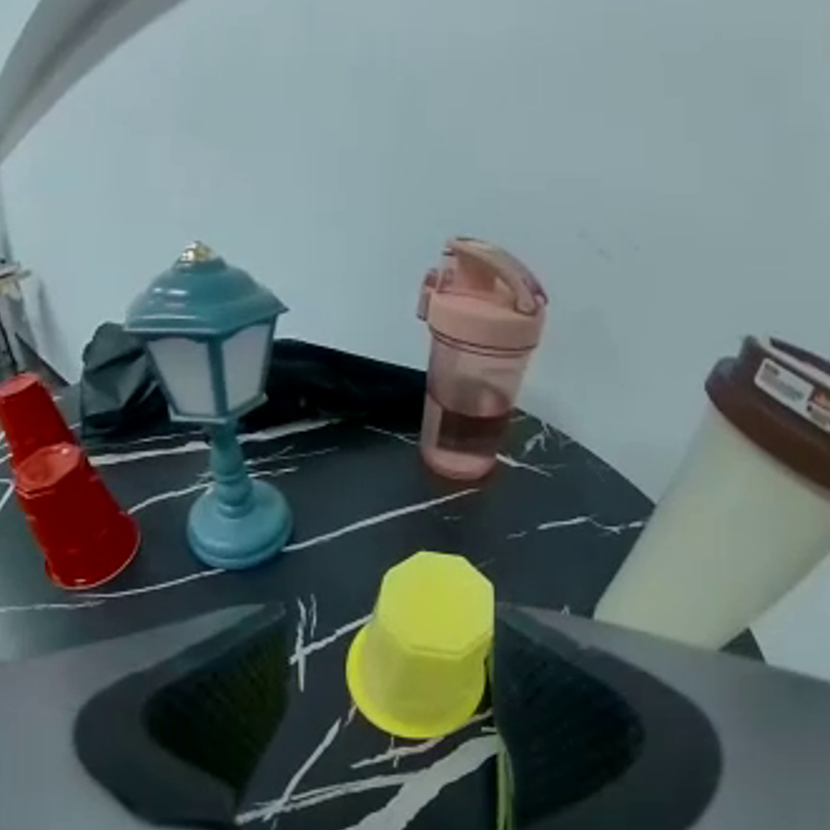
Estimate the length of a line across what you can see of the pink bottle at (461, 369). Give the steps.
Physical span ≈ 18.8 cm
Opposite edges: (429, 468), (501, 251)
Span in pixels = √((501 - 429)² + (468 - 251)²) = 229 px
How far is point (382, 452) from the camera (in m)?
0.350
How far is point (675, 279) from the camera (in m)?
0.297
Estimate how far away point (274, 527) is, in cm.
24.3
